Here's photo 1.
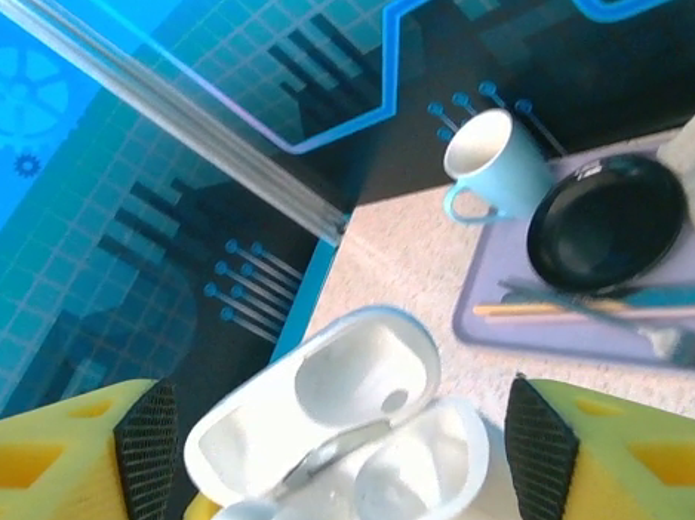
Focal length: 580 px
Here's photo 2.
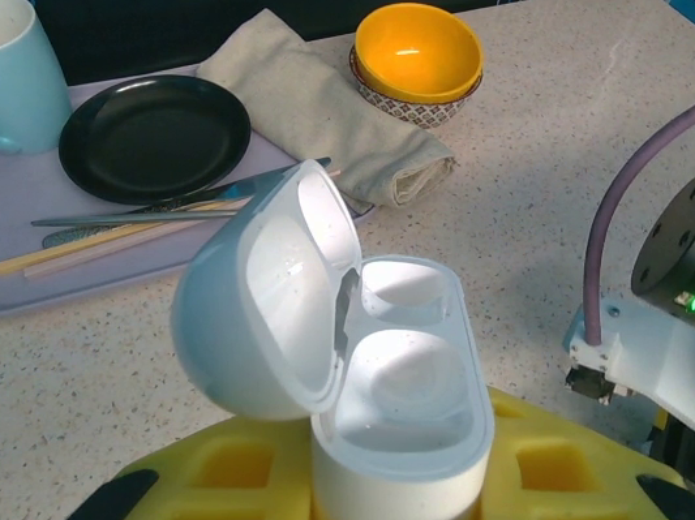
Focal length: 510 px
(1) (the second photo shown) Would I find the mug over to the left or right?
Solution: Left.
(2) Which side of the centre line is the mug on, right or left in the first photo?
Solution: Right.
